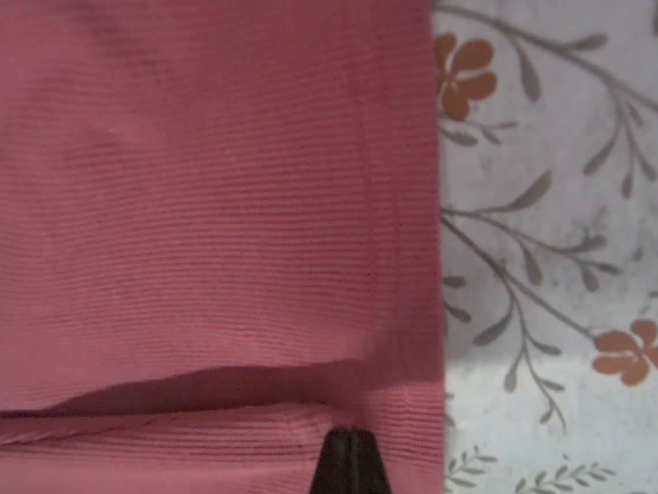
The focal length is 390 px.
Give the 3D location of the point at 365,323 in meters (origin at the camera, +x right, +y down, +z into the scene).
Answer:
(0.010, 0.018, 0.099)

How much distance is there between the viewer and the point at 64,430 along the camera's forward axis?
0.13 m

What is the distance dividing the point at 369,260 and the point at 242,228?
3.0cm

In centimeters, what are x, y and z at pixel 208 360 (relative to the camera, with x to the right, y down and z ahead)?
(-3.3, 2.9, 11.2)

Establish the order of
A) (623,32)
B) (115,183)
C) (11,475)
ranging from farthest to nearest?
(11,475)
(115,183)
(623,32)

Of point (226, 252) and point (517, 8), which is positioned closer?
point (517, 8)

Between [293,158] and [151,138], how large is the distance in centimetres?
3.0

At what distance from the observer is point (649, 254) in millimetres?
81

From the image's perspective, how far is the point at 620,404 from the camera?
98 mm

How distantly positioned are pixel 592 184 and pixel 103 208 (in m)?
0.11

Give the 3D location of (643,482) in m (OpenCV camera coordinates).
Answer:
(0.090, 0.063, 0.107)

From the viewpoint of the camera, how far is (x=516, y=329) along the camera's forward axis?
0.314 ft

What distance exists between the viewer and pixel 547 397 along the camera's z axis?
0.10 m

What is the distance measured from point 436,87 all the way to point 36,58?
0.264 feet

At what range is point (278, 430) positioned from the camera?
114mm

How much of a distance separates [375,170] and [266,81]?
0.093ft

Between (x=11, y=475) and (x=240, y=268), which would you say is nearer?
(x=240, y=268)

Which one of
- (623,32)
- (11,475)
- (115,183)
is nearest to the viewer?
(623,32)

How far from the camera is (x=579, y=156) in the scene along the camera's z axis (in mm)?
77

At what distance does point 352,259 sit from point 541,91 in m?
0.05

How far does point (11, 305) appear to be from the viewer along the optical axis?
4.37 inches

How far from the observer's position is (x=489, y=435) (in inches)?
4.38

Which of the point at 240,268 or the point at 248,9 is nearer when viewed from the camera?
the point at 248,9
